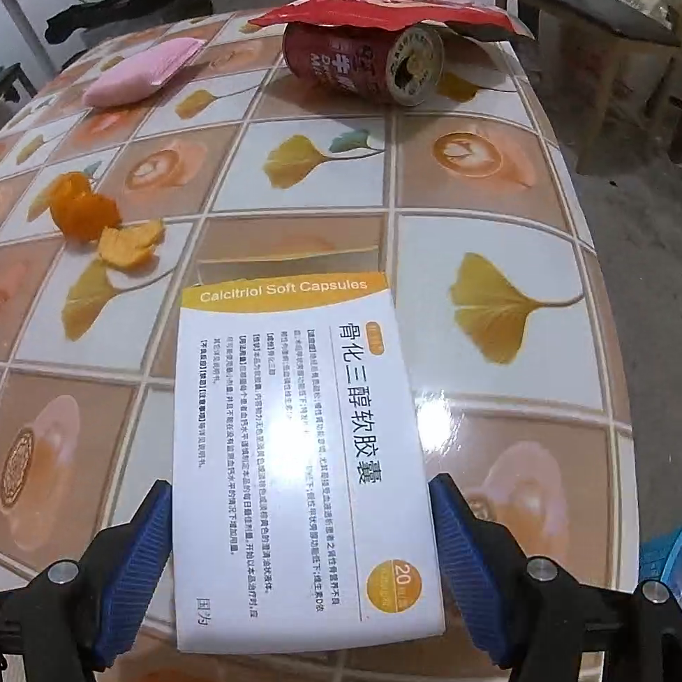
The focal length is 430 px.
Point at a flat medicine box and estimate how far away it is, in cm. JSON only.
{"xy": [298, 456], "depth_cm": 11.1}
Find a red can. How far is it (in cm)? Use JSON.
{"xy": [361, 61], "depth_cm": 19.8}
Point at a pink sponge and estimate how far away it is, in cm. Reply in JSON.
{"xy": [144, 77], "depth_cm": 27.9}
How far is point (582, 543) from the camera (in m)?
0.117
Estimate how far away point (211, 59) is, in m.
0.328
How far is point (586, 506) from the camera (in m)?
0.123
